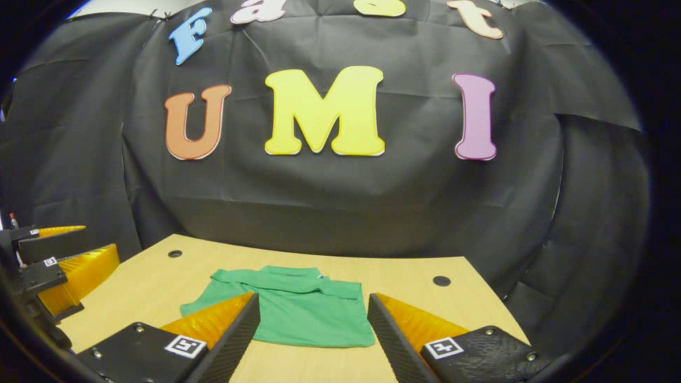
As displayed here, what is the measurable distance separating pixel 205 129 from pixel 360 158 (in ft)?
1.842

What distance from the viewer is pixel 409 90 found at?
608mm

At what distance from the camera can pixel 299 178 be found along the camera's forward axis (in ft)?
2.220

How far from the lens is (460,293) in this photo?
0.497 meters

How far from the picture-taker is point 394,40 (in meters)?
0.586

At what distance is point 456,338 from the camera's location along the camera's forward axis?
0.068m

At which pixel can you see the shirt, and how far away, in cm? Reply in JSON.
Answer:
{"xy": [292, 311], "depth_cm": 42.6}

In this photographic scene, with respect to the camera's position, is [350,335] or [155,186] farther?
[155,186]

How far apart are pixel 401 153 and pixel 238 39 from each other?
0.779 m

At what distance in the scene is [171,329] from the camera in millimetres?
68

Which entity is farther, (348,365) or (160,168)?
(160,168)

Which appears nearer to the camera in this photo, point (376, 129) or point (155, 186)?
point (376, 129)

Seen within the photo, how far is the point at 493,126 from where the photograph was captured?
58.7cm

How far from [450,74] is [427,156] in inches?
13.29

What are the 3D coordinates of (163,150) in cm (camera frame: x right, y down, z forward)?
(-72.3, -20.4, 70.2)

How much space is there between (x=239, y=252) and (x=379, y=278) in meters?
0.479

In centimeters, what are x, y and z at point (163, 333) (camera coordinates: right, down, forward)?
(-7.7, 7.3, 5.6)

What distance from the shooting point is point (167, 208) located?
0.742 m
